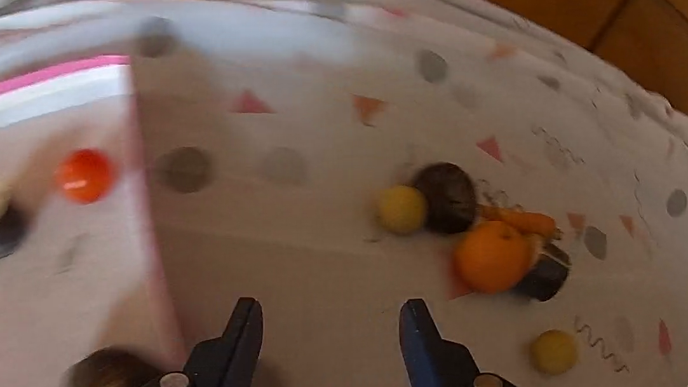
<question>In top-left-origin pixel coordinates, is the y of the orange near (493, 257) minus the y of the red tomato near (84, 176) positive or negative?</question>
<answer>positive</answer>
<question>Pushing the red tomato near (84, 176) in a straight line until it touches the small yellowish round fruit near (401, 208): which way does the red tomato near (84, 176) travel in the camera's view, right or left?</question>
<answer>right</answer>
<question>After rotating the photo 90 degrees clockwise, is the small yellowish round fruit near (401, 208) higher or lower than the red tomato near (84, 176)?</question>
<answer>lower</answer>
